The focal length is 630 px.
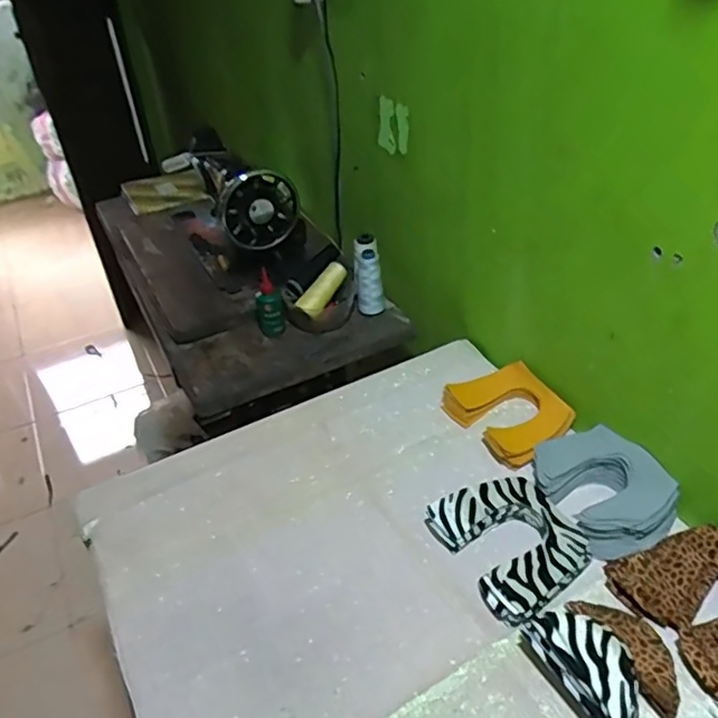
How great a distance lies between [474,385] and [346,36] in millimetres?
562

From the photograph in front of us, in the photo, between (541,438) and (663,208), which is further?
(541,438)

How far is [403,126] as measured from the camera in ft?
3.209

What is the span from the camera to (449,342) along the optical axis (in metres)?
1.026

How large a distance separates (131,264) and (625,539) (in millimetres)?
945

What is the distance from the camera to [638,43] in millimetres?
565

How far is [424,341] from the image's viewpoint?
1086 mm

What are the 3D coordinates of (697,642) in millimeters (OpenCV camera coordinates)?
(317, 266, 593)

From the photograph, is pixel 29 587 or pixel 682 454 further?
pixel 29 587

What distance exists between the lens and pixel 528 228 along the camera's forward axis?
32.59 inches

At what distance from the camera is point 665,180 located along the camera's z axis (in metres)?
0.590

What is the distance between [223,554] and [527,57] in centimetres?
66.7

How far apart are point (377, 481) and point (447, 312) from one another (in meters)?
0.358

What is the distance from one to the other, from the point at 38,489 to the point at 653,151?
175.7 cm

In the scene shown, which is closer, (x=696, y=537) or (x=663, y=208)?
(x=663, y=208)

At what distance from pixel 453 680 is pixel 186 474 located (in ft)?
1.373

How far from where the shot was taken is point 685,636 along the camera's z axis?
23.66 inches

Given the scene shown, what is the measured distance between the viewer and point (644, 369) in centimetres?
68.9

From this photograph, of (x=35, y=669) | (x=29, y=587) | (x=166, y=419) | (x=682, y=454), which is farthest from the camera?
(x=166, y=419)

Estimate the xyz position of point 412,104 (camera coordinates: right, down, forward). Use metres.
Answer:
(0.080, -0.381, 0.949)

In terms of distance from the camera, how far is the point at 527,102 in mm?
748

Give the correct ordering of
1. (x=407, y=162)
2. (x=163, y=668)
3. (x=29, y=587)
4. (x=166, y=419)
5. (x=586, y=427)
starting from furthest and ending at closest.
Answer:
(x=166, y=419), (x=29, y=587), (x=407, y=162), (x=586, y=427), (x=163, y=668)

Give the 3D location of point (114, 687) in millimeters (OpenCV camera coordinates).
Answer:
(-518, 695, 1341)
